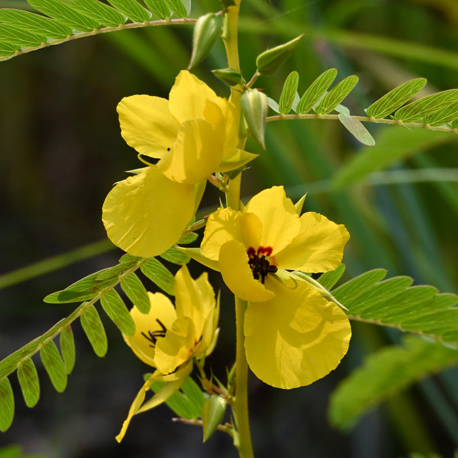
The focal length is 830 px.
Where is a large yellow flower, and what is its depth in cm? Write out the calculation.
Position in the image: (275, 290)
Edges: (254, 198), (311, 381)
Size in the image = √((311 − 254)² + (381 − 198)²) = 192 px
Actual size ≈ 3.3 cm
Distance = focal length × actual size ÷ size in the image = 830 × 3.3 ÷ 192 = 14.3 cm
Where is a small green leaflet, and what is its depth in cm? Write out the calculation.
Position in the image: (395, 98)
Edges: (368, 115), (426, 79)
Size in the image = √((426 − 368)² + (115 − 79)²) = 68 px
Actual size ≈ 1.4 cm
Distance = focal length × actual size ÷ size in the image = 830 × 1.4 ÷ 68 = 17.1 cm
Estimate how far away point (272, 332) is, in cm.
14.3
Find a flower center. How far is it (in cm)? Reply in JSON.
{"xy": [260, 262], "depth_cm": 14.8}
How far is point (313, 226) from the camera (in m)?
0.147
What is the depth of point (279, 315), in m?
0.144
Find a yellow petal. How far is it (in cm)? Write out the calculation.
Position in the image: (294, 336)
Edges: (248, 364), (340, 309)
Size in the image = √((340 − 248)² + (364 − 309)²) = 107 px
Actual size ≈ 1.8 cm
Distance = focal length × actual size ÷ size in the image = 830 × 1.8 ÷ 107 = 14.0 cm
